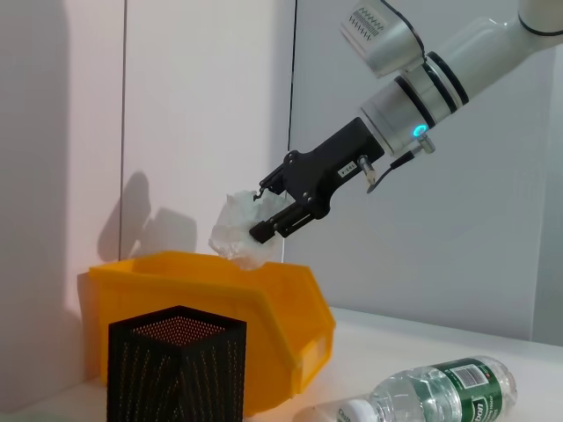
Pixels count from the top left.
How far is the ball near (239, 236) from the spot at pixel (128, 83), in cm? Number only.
20.4
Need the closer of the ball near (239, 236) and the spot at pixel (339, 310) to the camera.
ball near (239, 236)
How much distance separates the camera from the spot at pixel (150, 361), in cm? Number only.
35.6
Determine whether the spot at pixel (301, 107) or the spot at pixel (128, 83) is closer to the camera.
spot at pixel (128, 83)
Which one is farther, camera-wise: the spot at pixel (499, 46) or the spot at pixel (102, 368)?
spot at pixel (102, 368)
